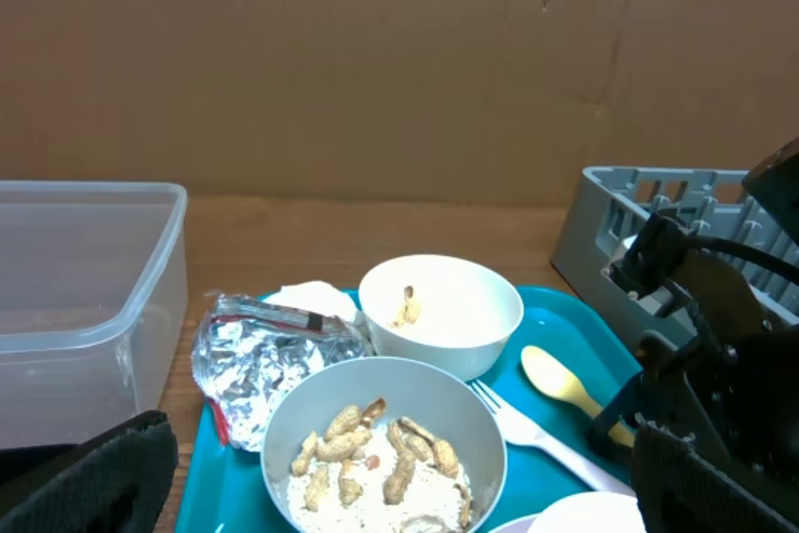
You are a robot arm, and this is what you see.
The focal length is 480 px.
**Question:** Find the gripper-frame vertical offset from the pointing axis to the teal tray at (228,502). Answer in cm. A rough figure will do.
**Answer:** down by 15 cm

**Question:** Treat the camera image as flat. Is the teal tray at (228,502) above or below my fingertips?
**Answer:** below

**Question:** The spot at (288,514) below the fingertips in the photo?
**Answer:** yes

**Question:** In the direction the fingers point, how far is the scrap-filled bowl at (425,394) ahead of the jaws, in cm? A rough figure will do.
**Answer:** 15 cm

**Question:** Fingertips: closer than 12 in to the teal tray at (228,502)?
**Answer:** yes

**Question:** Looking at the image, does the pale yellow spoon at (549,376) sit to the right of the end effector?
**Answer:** yes

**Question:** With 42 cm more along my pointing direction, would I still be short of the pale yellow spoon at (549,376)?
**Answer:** no

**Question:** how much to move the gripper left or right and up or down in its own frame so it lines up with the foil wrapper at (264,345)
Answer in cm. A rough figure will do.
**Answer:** left by 8 cm; down by 10 cm

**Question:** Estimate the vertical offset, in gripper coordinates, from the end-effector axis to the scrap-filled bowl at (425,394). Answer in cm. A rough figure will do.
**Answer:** down by 12 cm

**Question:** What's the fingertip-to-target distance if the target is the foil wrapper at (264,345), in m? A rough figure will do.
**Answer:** 0.21 m

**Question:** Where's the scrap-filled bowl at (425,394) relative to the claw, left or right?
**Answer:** right

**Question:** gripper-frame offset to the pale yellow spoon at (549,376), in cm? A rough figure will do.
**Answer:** right by 10 cm; down by 15 cm; forward by 20 cm

